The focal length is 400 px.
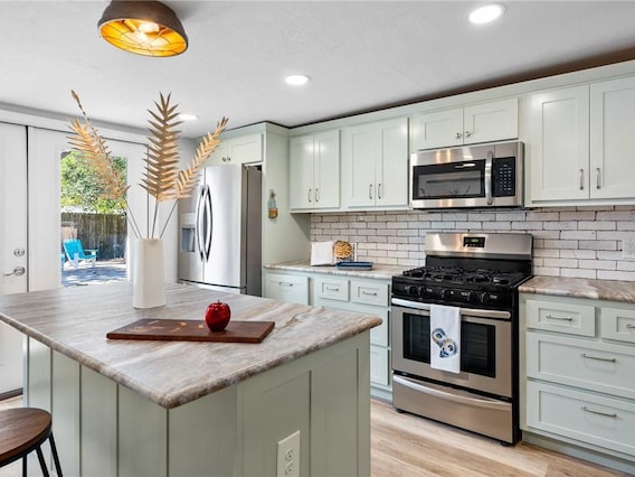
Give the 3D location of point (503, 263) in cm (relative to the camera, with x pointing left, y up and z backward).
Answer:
(-135, -18, -287)

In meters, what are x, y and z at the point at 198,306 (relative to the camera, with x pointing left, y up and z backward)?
(0.54, -0.31, -1.87)

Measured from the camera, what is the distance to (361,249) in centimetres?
378

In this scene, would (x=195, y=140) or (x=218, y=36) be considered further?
(x=195, y=140)

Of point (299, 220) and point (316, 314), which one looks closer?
point (316, 314)

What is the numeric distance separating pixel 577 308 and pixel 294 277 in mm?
2117

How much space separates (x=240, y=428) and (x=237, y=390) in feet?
0.35

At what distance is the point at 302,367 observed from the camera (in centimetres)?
127

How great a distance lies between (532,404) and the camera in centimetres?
233

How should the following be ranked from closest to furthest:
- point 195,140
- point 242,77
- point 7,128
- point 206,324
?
point 206,324, point 242,77, point 7,128, point 195,140

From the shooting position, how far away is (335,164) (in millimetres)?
3561

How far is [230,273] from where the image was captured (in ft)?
12.0

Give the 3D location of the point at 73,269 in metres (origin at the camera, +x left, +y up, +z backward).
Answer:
(2.18, -0.28, -3.70)

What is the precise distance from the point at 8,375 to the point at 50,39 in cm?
265

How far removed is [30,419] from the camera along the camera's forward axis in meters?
1.47

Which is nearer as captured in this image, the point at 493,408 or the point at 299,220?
the point at 493,408

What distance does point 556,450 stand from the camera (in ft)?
7.60

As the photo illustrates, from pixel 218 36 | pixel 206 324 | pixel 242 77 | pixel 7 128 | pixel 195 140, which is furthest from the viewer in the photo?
pixel 195 140

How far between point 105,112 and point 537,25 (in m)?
3.20

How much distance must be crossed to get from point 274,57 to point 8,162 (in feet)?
7.93

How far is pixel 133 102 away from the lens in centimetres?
314

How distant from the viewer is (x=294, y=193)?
390 cm

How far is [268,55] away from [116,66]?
0.94 metres
